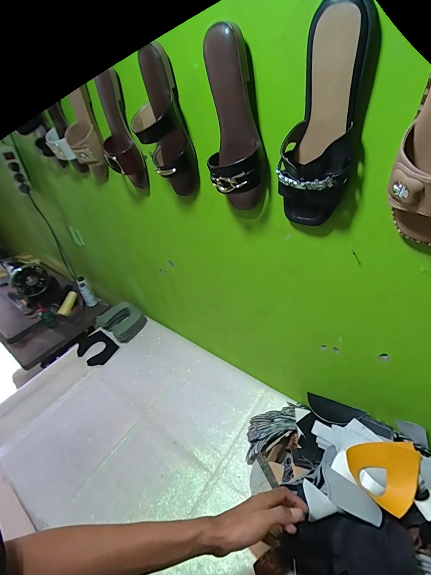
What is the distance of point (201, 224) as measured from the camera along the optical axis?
0.65 meters

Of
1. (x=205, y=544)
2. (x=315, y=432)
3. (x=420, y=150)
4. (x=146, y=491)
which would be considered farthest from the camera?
(x=146, y=491)

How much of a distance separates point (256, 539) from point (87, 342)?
860mm

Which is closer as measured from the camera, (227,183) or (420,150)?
(420,150)

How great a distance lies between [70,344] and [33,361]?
13.4 cm

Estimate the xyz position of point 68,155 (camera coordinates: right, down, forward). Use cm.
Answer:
(-34.8, -31.2, 65.6)

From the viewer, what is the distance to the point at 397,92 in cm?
30.4

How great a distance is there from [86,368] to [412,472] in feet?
2.99

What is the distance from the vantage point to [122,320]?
3.482 ft

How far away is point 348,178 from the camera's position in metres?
0.36

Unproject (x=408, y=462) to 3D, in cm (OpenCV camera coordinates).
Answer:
(33.4, 30.3, 47.8)

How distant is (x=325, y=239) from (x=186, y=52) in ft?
1.19

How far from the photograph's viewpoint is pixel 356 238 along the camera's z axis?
414mm

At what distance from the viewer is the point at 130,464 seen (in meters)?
0.71

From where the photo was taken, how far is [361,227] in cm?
40.0

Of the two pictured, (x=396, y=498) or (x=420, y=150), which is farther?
(x=396, y=498)

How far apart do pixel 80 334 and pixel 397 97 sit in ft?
3.85

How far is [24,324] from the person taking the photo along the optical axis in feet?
3.71

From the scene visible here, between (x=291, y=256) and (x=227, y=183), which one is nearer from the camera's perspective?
(x=227, y=183)

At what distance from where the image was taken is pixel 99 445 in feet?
2.46

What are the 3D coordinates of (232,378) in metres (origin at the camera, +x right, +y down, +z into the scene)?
(0.054, 0.289, 0.876)

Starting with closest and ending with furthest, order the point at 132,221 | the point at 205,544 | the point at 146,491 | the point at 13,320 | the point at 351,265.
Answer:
the point at 205,544, the point at 351,265, the point at 146,491, the point at 132,221, the point at 13,320

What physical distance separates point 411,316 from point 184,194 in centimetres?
47.1
